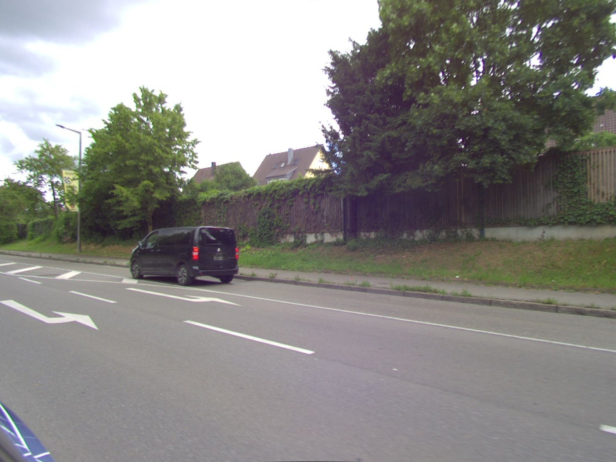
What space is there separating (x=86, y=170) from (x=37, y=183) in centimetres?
1861

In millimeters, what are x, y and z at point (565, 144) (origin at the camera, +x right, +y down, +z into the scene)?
(8262, -2697, 12124)

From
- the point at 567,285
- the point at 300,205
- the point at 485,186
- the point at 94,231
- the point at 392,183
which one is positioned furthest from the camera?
the point at 94,231

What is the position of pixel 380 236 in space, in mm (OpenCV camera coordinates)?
(3305, 241, 17252)

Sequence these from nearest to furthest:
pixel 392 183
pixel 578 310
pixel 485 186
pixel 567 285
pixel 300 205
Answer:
pixel 578 310 < pixel 567 285 < pixel 485 186 < pixel 392 183 < pixel 300 205

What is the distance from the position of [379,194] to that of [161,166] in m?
16.6

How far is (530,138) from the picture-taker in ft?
39.8

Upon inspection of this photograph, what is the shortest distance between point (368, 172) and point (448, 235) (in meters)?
4.17

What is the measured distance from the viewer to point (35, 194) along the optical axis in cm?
4438

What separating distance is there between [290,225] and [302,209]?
1.21 meters

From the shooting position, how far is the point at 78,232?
35.1 meters

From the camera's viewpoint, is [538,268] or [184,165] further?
[184,165]

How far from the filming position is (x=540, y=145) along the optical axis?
1219 centimetres

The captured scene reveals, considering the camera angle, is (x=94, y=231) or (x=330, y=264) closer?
(x=330, y=264)

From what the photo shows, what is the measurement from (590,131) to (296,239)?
13153mm

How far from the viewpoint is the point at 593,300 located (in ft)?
28.2

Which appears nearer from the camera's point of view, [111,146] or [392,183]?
[392,183]

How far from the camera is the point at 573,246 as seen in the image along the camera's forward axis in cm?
1211

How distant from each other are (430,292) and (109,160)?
27.8 metres

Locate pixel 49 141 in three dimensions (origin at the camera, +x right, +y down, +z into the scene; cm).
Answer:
(-3044, -1026, 4578)

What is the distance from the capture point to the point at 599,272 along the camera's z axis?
34.5ft

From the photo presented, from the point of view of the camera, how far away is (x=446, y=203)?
15.9 meters

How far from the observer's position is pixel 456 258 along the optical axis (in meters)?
13.8
